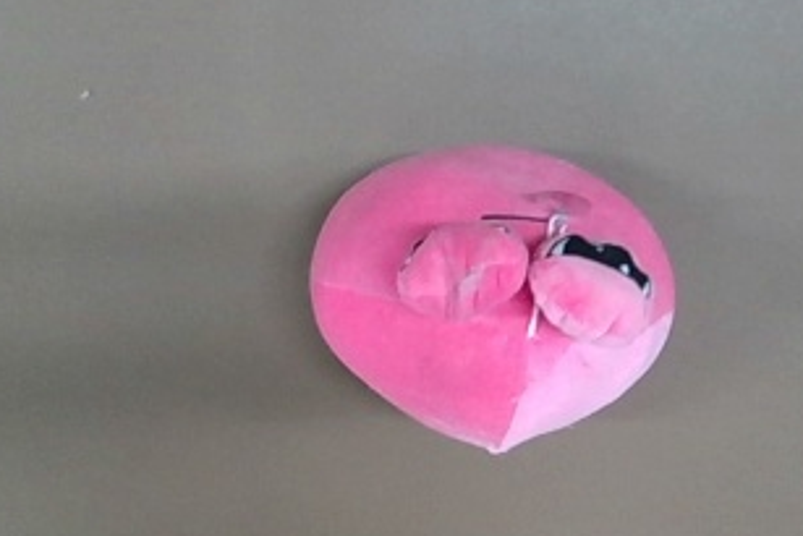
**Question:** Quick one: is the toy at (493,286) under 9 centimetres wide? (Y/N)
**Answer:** N.

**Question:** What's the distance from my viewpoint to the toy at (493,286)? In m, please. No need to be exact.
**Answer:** 0.43 metres, roughly.

